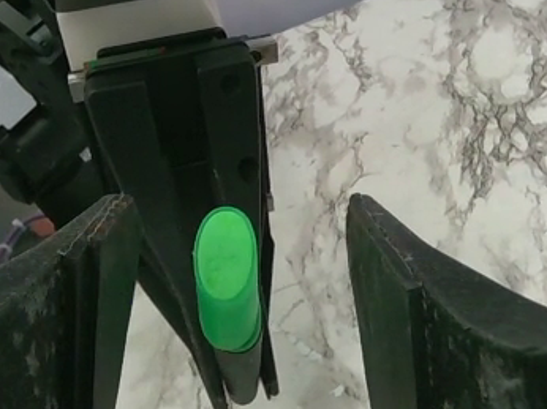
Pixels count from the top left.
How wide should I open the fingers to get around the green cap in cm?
1.5 cm
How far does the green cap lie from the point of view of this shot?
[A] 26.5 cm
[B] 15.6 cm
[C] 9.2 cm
B
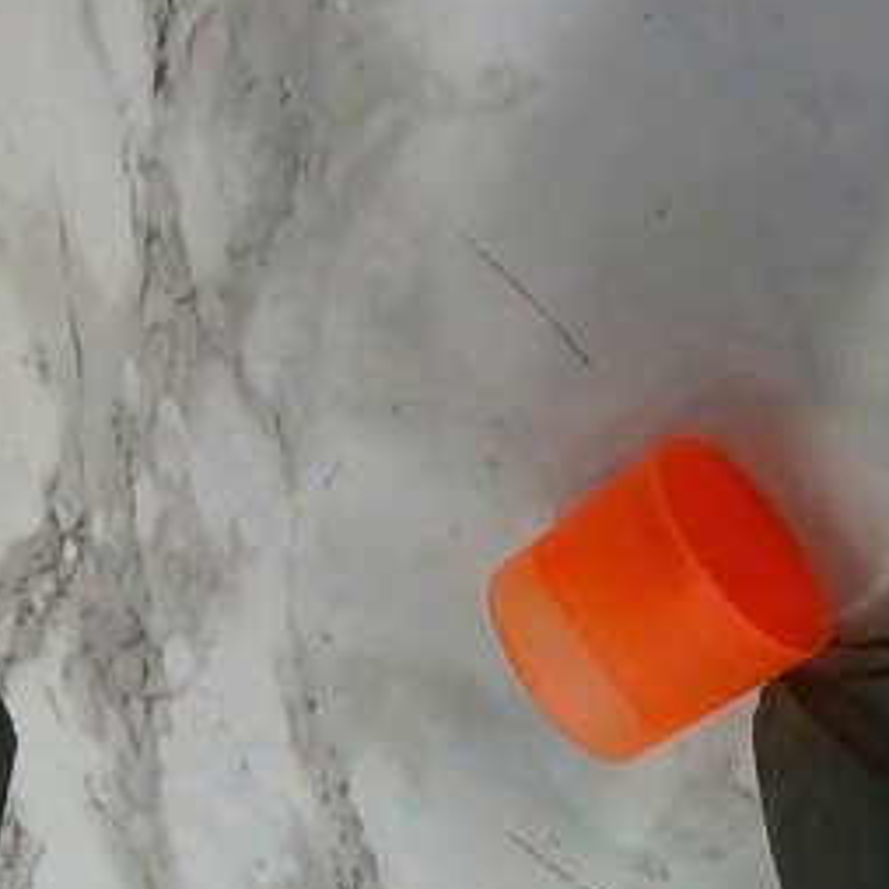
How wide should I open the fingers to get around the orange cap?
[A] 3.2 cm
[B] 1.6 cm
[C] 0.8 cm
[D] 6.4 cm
A
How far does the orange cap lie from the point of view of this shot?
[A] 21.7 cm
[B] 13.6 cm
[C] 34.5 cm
B
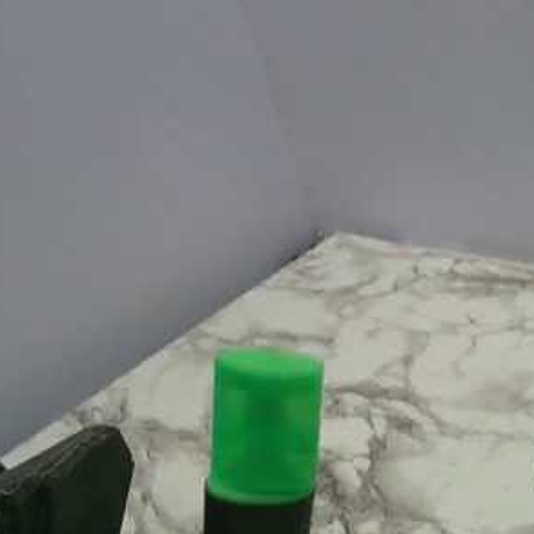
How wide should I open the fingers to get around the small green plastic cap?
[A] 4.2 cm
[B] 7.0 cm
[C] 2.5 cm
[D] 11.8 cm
C
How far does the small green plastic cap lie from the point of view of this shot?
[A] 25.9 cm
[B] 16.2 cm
B
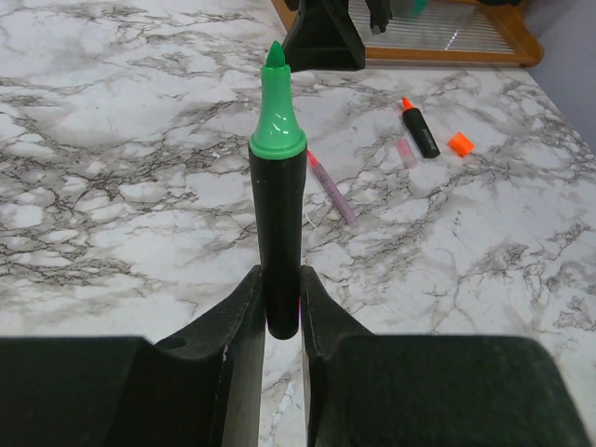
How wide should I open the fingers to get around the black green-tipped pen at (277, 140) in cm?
1.4 cm
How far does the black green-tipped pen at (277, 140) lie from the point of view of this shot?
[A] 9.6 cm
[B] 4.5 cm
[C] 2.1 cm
A
